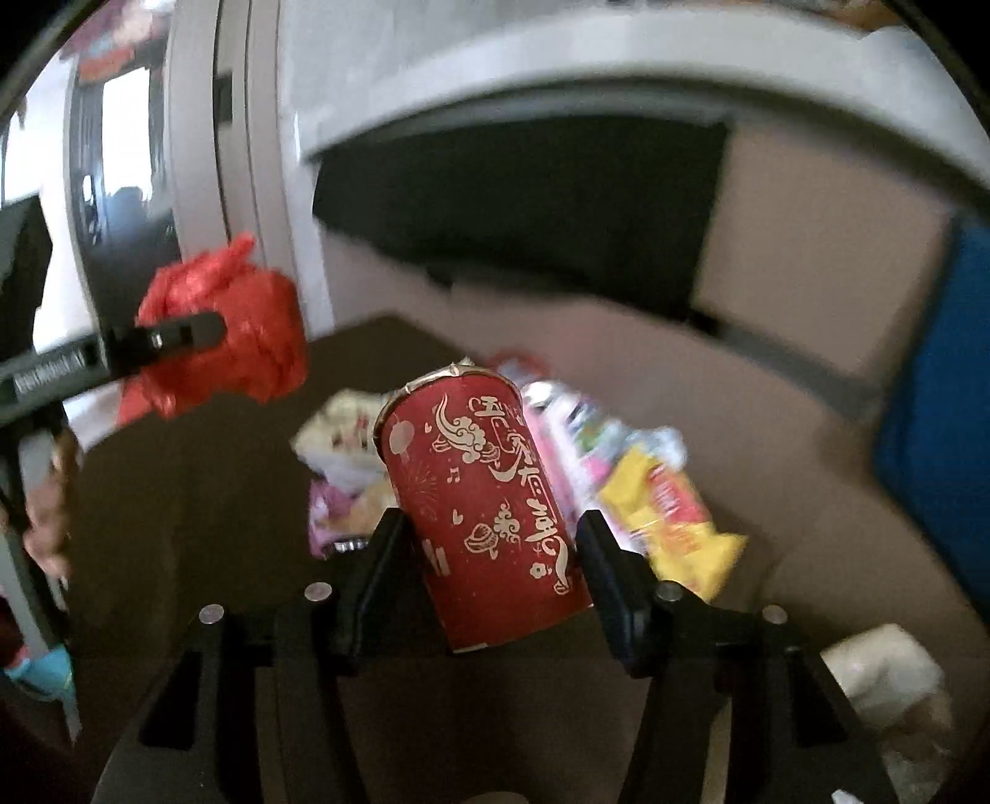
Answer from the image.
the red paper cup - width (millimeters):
44
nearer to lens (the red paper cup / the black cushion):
red paper cup
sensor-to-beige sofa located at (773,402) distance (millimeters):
213
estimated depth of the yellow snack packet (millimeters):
226
